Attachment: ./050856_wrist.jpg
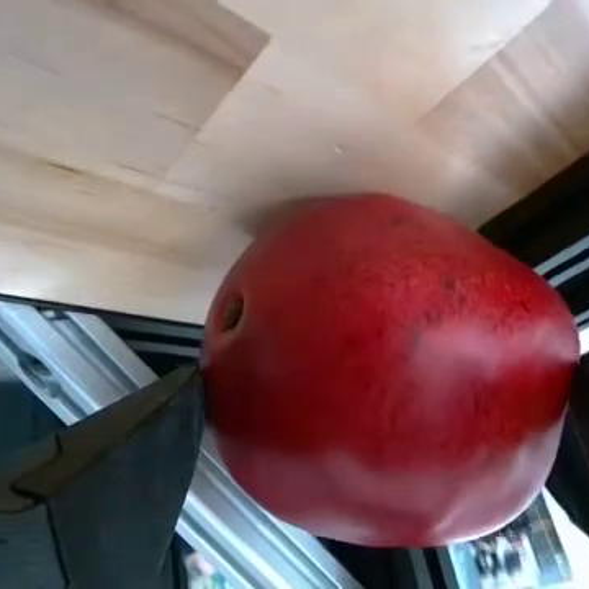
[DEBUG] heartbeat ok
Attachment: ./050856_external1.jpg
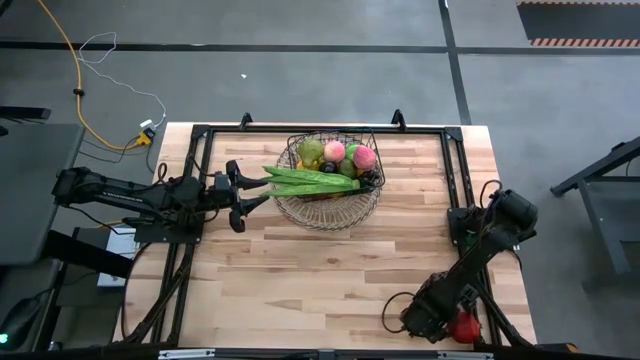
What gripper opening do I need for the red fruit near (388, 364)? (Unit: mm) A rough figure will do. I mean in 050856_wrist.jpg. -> about 74 mm
